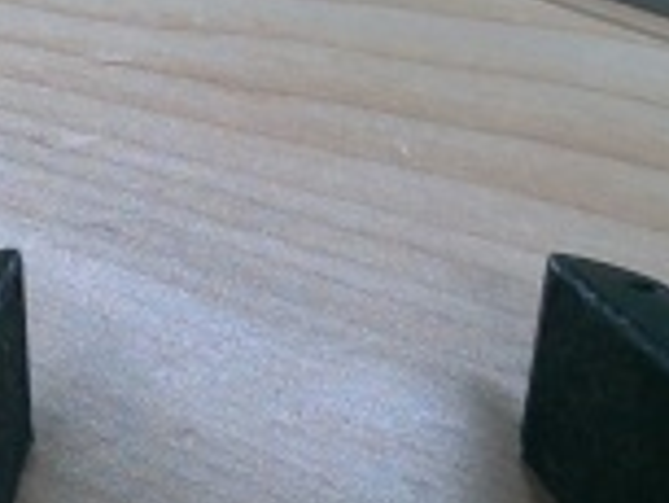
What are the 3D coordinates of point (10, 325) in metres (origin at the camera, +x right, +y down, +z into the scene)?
(-0.029, 0.007, 0.082)

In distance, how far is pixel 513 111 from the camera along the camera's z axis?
0.135 meters

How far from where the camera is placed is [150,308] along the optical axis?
11.2cm

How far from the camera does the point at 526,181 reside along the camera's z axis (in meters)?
0.128

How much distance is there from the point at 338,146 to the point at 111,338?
4.0 cm

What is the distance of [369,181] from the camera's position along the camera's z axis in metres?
0.126

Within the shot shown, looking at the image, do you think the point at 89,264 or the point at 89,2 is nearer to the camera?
the point at 89,264

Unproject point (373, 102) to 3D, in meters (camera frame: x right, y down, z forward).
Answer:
(0.005, -0.020, 0.133)

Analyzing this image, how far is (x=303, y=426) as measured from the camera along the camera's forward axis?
0.107 meters

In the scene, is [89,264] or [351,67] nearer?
[89,264]

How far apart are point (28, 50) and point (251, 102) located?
33 millimetres

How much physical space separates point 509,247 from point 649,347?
4.5 centimetres

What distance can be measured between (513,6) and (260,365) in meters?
0.069

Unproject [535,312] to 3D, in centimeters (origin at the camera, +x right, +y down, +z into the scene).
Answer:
(2.4, 0.7, 11.8)

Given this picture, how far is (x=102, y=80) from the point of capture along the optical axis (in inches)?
5.10

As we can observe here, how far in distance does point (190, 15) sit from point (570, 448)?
83 millimetres

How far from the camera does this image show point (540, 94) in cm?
13.7

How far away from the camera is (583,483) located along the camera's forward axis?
87 mm

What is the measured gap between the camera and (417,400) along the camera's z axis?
110mm

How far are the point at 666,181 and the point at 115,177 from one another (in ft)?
0.235
